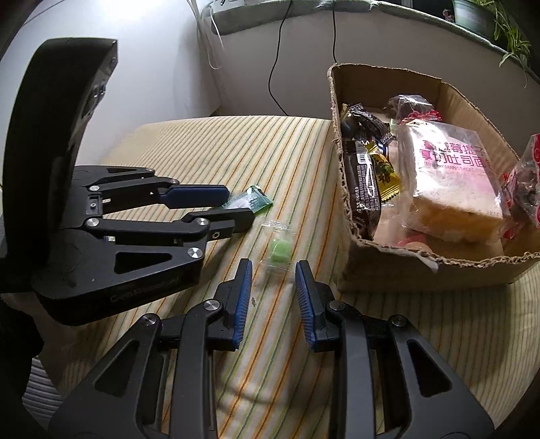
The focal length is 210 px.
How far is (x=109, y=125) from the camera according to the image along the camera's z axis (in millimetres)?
303

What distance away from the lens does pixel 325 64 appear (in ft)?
1.32

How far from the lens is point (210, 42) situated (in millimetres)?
431

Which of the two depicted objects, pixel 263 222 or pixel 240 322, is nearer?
pixel 240 322

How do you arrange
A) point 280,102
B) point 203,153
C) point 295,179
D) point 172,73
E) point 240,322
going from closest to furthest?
point 240,322 → point 295,179 → point 203,153 → point 172,73 → point 280,102

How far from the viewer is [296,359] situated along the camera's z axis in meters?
0.10

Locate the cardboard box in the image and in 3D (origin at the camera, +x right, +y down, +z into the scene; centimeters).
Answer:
[388,270], at (4.9, 2.4, 7.6)

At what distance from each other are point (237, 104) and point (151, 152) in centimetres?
42.2

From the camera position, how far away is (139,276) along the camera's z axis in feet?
0.21

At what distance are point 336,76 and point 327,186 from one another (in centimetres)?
15.6

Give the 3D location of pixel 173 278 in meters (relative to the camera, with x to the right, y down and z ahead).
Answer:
(-0.042, 0.028, 0.079)

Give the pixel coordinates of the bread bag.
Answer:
(449,176)

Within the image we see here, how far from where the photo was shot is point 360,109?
167mm

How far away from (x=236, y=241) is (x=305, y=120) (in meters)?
0.18

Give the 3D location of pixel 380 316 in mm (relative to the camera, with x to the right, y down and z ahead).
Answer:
(66, 62, 102)

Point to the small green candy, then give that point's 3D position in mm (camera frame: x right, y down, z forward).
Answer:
[280,251], at (6, 24, 130)

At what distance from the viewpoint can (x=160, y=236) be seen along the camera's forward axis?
0.299 ft

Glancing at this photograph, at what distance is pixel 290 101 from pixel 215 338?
0.57 metres

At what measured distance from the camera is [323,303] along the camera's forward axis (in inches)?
3.14

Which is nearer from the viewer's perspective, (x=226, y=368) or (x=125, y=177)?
(x=226, y=368)
